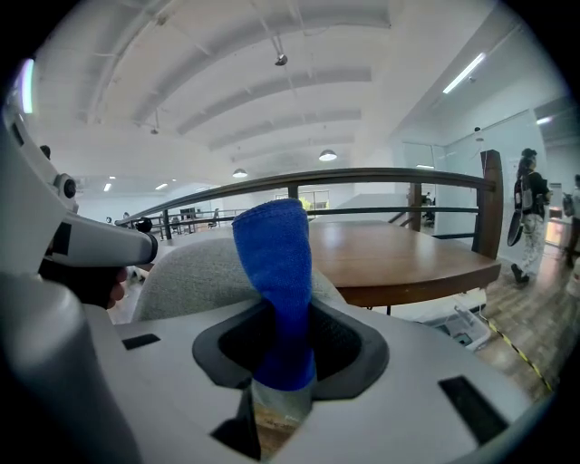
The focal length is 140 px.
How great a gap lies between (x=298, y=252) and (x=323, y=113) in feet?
16.079

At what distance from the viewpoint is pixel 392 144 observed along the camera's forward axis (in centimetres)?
248.2

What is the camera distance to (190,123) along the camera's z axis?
9.516 feet

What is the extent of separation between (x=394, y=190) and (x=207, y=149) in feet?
20.508

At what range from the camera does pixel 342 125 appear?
375.3 centimetres

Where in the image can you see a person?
(527,213)

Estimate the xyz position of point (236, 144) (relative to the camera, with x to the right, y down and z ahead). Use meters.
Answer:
(-2.033, -3.219, 4.457)

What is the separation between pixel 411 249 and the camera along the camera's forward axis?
212mm

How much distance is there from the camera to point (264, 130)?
3.988m

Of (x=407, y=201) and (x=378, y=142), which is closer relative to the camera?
(x=407, y=201)

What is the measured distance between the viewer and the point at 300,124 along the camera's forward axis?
379.3 cm

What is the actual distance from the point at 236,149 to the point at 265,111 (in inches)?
84.93

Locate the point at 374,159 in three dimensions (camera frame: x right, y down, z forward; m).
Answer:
(2.370, -2.038, 3.307)

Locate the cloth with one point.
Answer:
(276, 273)

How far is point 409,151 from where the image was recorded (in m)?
2.469

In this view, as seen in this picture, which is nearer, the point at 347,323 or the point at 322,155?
the point at 347,323

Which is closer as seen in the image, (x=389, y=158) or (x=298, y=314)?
(x=298, y=314)

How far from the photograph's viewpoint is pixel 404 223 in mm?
1852

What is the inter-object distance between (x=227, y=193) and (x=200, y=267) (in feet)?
2.958
